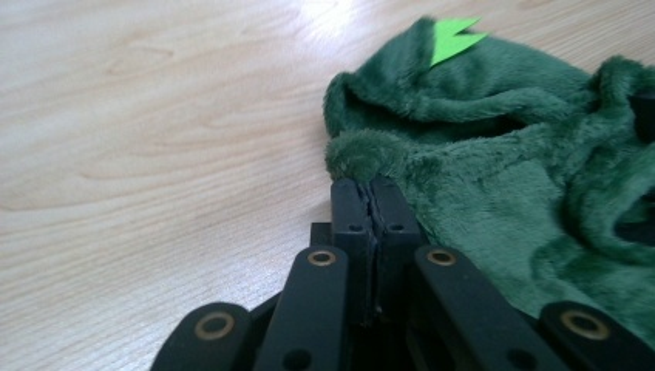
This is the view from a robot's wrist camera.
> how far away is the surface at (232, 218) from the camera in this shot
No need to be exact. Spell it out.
thirteen centimetres
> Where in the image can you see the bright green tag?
(453, 37)
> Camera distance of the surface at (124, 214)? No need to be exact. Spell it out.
thirteen centimetres
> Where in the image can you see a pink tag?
not visible
